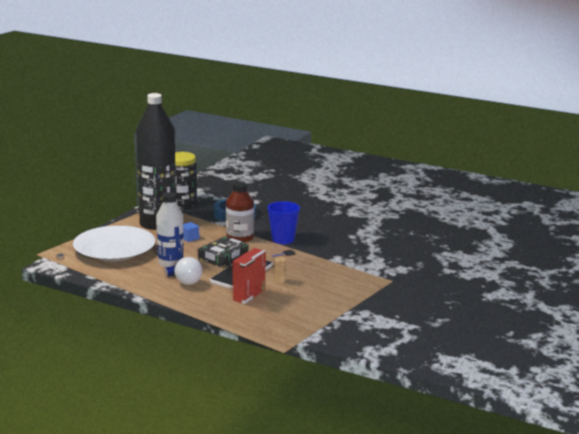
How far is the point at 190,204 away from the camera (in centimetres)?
243.7

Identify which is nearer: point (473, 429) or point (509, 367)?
point (509, 367)

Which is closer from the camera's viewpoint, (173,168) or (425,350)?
(425,350)

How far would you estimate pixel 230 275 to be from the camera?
208.2cm

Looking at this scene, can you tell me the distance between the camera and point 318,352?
5.974 ft

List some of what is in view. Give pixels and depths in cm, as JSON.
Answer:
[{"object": "box", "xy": [249, 275], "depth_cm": 197.1}, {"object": "ball", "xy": [188, 270], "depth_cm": 202.1}]

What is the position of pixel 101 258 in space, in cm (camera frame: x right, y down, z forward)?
(-39.8, 8.7, 211.0)

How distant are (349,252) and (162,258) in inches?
16.44

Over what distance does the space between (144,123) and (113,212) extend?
2.354m

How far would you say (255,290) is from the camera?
2.006 metres

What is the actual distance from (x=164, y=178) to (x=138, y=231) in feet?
0.441

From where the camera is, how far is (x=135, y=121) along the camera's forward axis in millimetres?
5846

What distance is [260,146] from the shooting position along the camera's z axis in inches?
114.33

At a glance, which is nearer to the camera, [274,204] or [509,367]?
[509,367]

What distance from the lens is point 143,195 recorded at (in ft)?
7.519

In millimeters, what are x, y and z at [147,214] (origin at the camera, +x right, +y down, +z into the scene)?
(-327, -5, 2303)

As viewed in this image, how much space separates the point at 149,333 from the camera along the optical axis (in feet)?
11.507

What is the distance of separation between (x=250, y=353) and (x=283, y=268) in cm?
138.4
